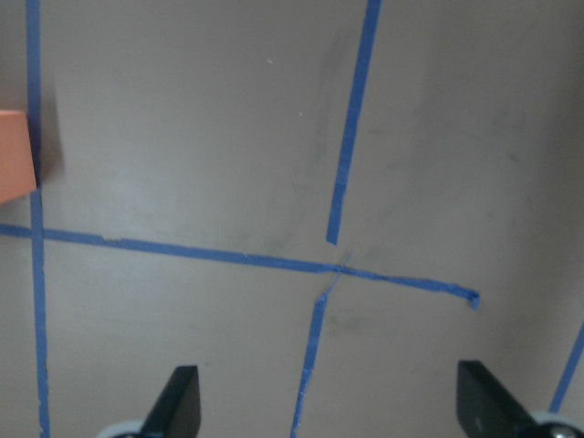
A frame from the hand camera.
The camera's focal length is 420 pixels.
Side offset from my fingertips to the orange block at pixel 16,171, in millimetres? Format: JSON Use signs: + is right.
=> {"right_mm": -221}
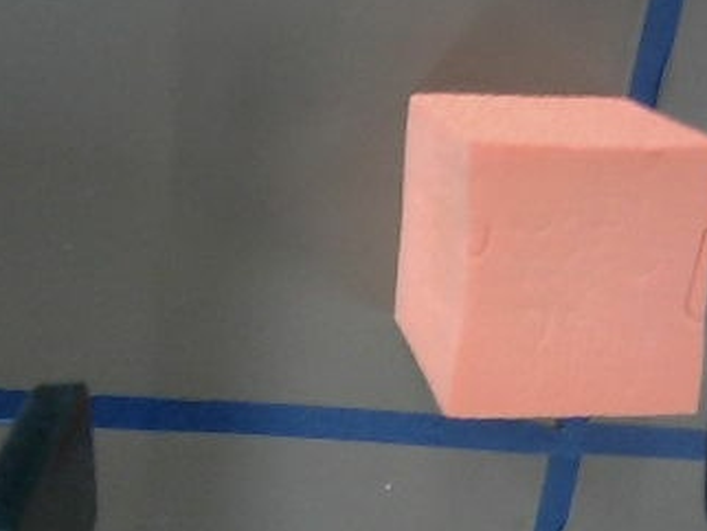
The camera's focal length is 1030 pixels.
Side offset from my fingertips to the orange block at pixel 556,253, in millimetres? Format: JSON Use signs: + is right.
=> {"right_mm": 39}
